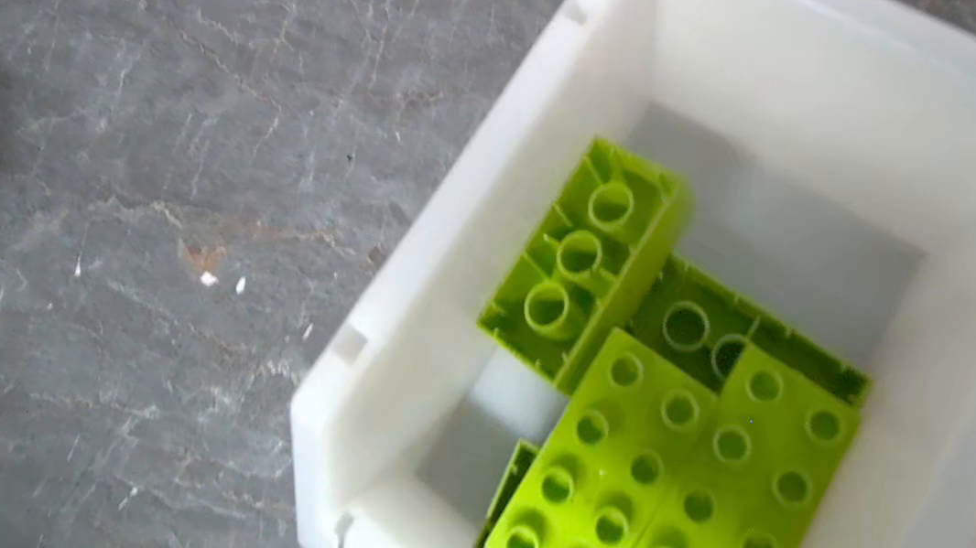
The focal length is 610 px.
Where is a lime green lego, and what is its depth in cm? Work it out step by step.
Position in the image: (593, 257)
Edge pixels: (526, 362), (653, 163)
Apparent size = sqrt((653 - 526)**2 + (362 - 163)**2) = 236 px
Physical size ~ 6.3 cm
Distance = focal length * physical size / apparent size = 610 * 6.3 / 236 = 16.3 cm
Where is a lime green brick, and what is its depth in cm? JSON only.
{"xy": [734, 516], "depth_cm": 14.9}
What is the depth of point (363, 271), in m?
0.223
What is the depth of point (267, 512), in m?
0.207
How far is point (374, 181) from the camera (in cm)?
23.2
